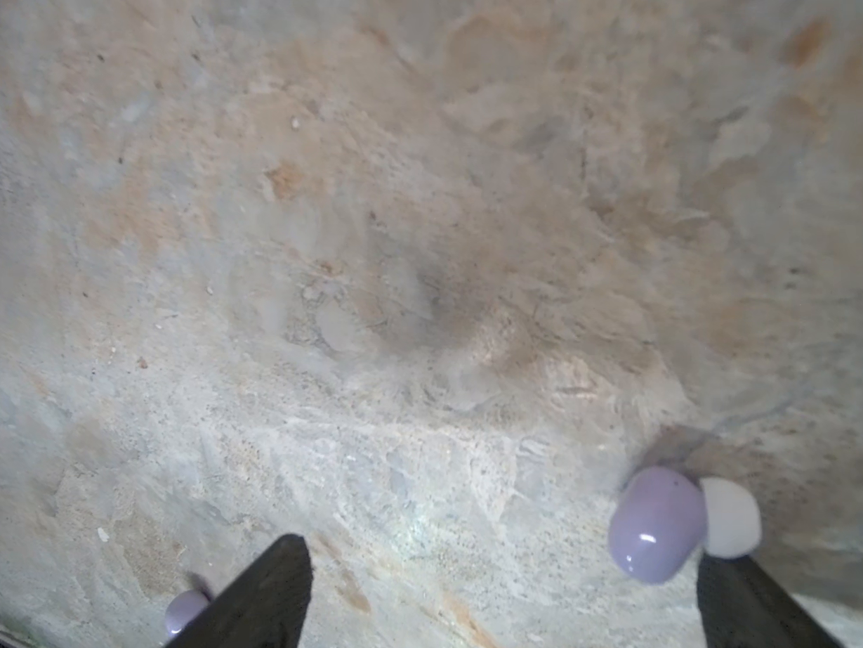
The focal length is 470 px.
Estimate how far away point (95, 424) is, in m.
0.170
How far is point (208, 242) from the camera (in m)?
0.115
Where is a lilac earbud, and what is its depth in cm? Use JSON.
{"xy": [656, 530], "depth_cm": 8.5}
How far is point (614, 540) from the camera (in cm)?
9.1
